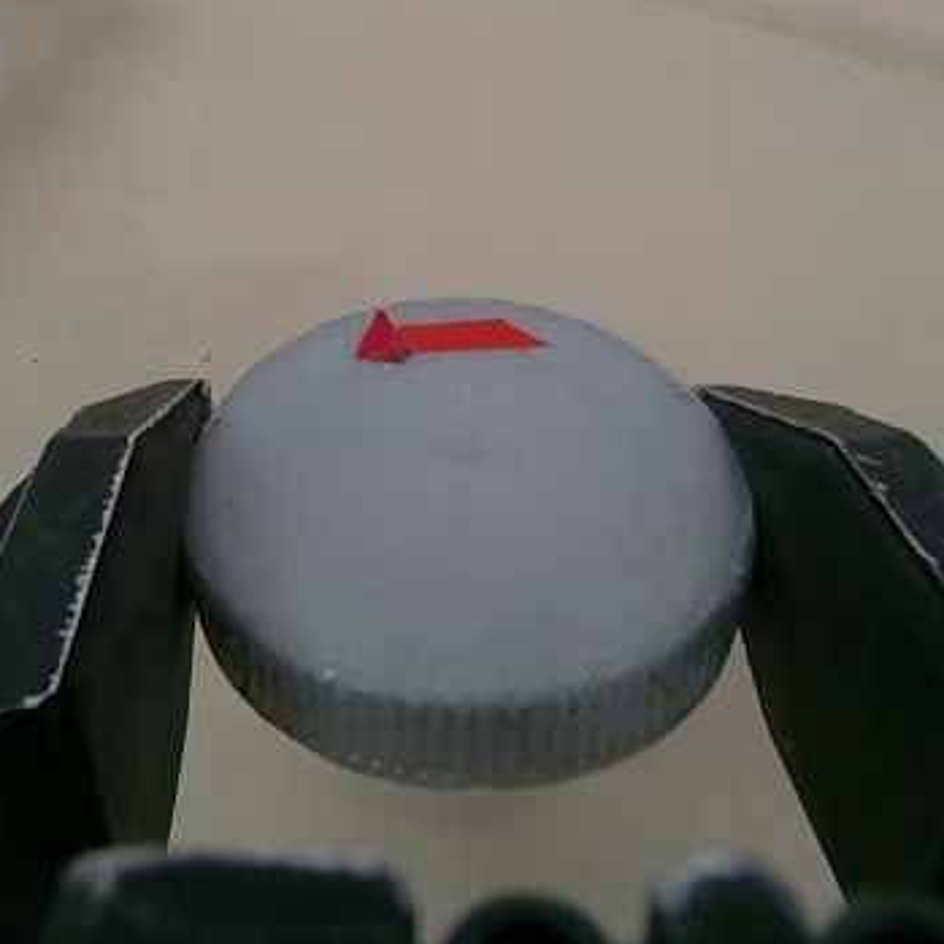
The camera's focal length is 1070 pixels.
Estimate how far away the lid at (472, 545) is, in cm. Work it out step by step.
Actual size ≈ 4.4 cm
Endpoints: (187, 545), (753, 545)
Apparent size = 753 − 187 = 566 px
Depth = focal length × actual size ÷ apparent size = 1070 × 4.4 ÷ 566 = 8.3 cm
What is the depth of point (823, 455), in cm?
7.6
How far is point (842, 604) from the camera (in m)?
0.072
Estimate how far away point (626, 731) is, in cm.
7.3
